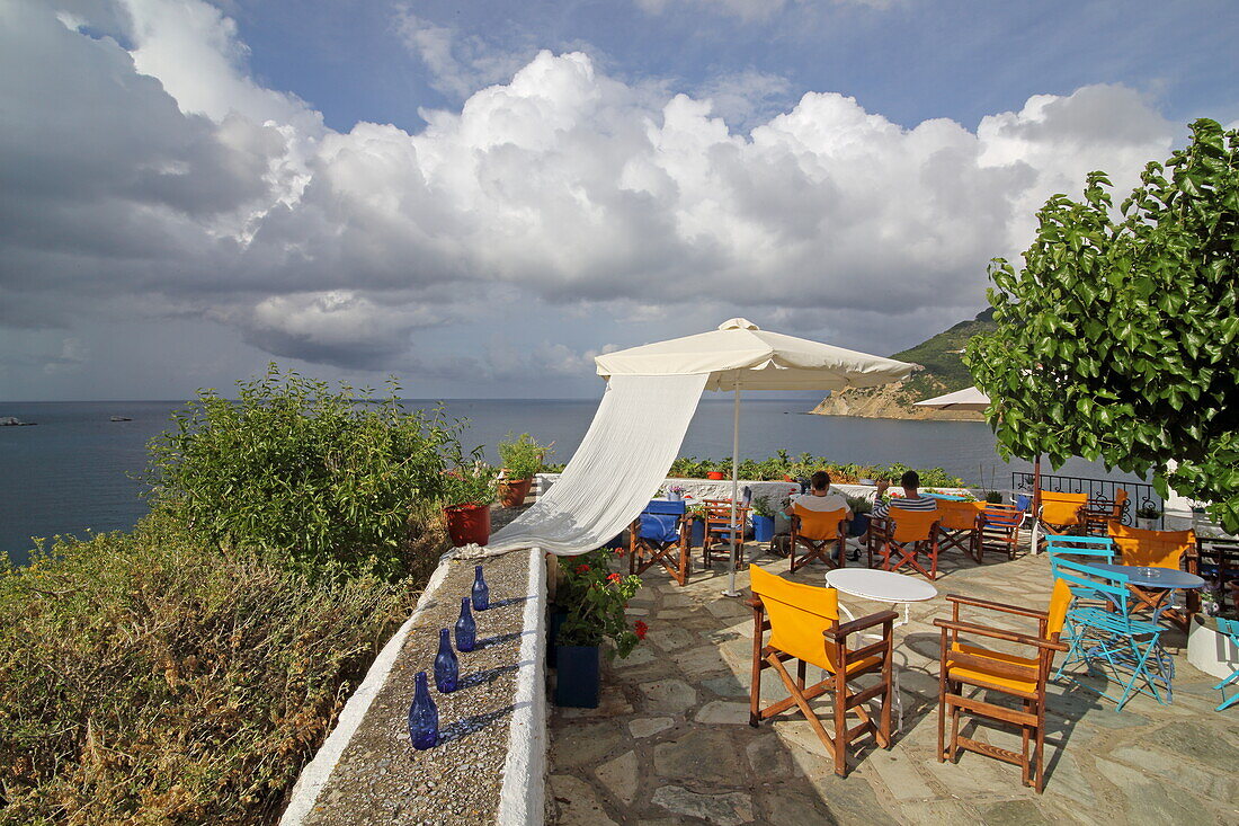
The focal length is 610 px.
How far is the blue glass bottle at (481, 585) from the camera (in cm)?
333.8
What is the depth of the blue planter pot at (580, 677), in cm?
359.0
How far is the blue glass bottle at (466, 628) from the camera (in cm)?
280.3
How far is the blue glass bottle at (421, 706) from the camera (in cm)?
199.6
